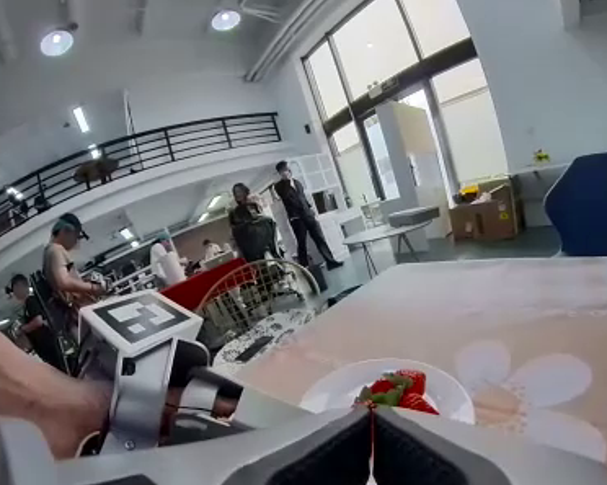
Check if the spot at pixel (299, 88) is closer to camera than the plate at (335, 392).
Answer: no
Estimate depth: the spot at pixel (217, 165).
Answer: It's roughly 534.3 centimetres from the lens.
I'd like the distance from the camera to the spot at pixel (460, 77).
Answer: Looks like 289.0 centimetres.
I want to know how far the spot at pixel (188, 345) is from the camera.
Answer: Around 14.7 centimetres.
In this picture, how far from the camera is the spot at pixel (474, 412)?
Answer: 13.7 centimetres from the camera.
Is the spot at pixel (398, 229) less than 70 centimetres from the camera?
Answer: no
